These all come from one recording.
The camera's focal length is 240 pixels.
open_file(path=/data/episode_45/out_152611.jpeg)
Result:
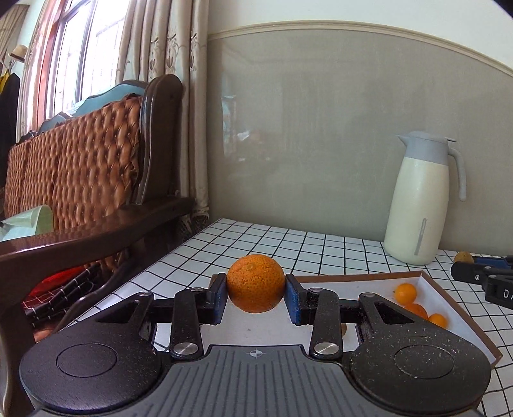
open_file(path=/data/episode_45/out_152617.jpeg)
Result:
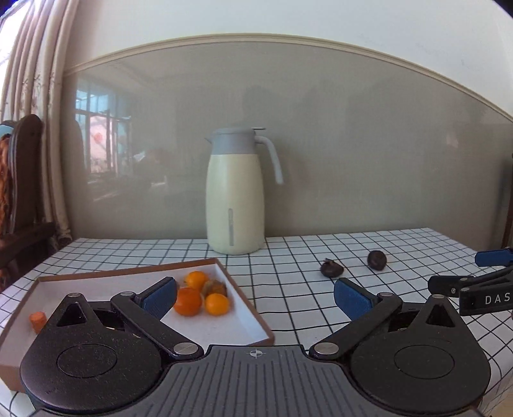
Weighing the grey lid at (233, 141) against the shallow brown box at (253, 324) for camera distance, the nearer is the shallow brown box.
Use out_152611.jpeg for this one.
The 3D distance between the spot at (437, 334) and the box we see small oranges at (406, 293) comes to 30.2 cm.
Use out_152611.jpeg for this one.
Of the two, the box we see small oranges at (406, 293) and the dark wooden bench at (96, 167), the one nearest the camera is the box we see small oranges.
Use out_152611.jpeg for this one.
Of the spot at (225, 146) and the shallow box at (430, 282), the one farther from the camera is the spot at (225, 146).
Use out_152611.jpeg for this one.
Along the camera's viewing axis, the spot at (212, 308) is 9.8 cm out.
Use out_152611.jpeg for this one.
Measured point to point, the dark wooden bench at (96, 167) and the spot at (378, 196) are 75.8 cm apart.
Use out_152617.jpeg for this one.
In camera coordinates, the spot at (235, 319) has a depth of 30.7 cm.
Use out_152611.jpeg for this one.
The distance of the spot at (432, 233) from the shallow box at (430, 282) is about 15.4 cm.
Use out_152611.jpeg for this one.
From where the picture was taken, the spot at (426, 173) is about 37.7 cm away.
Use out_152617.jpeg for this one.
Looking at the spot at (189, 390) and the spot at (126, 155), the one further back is the spot at (126, 155).
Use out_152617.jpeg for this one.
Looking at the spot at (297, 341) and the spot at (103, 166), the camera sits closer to the spot at (297, 341).
